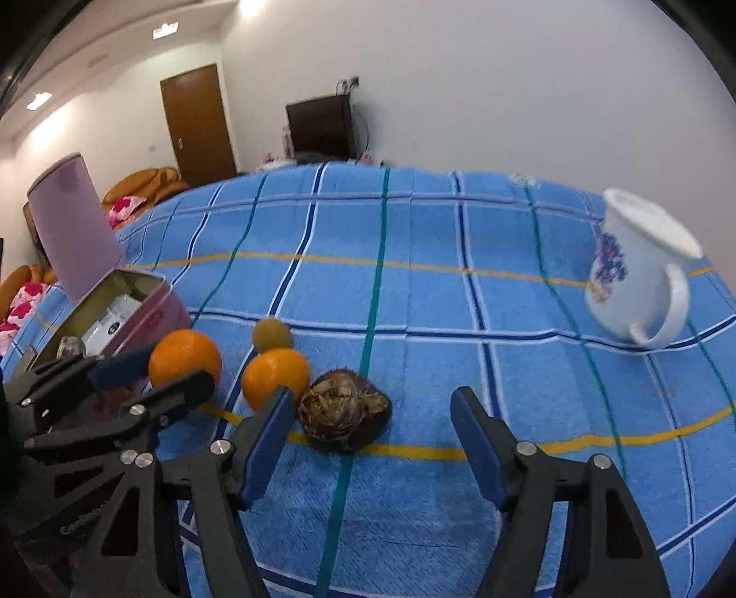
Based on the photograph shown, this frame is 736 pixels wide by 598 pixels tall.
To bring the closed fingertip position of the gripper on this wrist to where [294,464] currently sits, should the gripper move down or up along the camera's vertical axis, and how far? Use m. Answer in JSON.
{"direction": "down", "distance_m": 0.039}

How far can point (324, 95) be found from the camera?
5.009ft

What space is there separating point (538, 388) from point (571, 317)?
0.084 m

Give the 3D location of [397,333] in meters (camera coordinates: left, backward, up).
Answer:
(-0.017, -0.186, -0.011)

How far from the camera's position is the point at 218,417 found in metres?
0.144

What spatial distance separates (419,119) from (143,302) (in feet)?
4.799

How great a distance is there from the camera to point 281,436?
9.7cm

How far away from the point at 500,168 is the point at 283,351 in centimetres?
124.7

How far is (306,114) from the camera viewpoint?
1563mm

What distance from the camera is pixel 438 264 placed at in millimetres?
240

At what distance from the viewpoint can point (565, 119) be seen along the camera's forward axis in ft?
2.167

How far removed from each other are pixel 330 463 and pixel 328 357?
6.9cm

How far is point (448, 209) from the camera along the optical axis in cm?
25.2

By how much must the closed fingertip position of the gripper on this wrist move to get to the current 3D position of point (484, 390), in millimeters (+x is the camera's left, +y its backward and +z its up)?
(-62, -18, -5)

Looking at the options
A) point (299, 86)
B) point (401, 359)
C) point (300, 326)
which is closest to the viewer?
point (401, 359)

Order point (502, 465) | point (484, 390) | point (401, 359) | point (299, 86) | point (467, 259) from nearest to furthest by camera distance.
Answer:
point (502, 465) → point (484, 390) → point (401, 359) → point (467, 259) → point (299, 86)

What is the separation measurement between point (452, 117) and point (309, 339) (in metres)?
1.318

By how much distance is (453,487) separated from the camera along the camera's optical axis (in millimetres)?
111

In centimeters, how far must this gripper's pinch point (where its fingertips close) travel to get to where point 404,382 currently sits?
3.4

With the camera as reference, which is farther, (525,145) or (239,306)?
(525,145)

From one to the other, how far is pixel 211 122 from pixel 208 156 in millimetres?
528

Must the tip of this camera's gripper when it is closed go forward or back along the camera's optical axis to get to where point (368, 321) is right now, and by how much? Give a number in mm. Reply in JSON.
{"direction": "forward", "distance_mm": 67}

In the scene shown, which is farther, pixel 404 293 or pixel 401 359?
pixel 404 293

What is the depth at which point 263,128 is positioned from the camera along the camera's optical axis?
2.397 metres

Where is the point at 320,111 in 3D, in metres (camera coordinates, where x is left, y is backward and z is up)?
(0.334, -1.454, 1.334)

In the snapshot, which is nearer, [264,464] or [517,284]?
[264,464]

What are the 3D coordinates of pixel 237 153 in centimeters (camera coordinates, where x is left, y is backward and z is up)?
(200.2, -335.2, 243.1)
